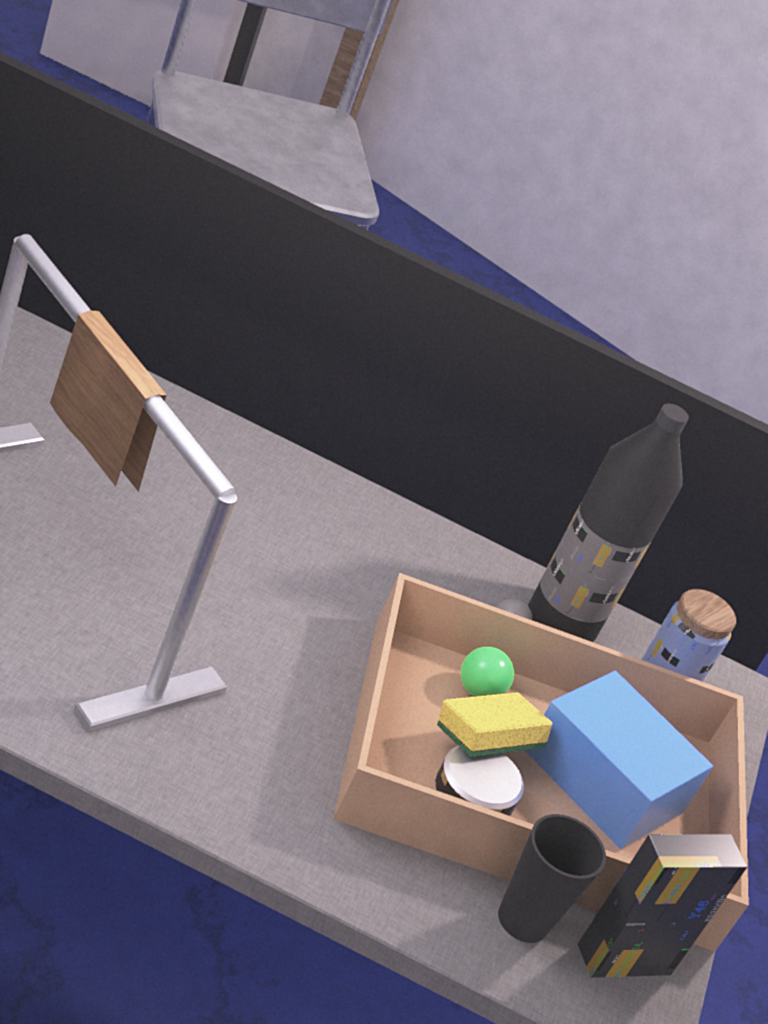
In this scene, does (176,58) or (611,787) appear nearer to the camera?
(611,787)

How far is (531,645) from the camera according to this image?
200.6cm

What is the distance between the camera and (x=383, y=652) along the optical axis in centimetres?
187.7

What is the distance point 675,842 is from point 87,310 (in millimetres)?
746

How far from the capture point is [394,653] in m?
1.99

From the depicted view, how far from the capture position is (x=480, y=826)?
1764 mm

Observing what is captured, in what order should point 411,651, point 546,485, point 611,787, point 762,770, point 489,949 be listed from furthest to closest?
1. point 762,770
2. point 546,485
3. point 411,651
4. point 611,787
5. point 489,949

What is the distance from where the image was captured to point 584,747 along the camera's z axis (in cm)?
188.1

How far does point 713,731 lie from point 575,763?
0.734ft

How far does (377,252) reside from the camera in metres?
2.30

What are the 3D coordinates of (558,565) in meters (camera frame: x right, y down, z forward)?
(0.195, 0.060, 2.067)

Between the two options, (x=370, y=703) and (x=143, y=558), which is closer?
(x=370, y=703)

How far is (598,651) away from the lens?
6.555ft

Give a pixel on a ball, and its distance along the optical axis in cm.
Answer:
(487, 672), 194.5 cm

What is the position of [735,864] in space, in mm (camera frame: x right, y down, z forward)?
(318, 319, 1676)

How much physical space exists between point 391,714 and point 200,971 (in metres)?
0.97

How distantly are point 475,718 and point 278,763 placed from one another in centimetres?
20.4

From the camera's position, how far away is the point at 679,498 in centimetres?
234.4
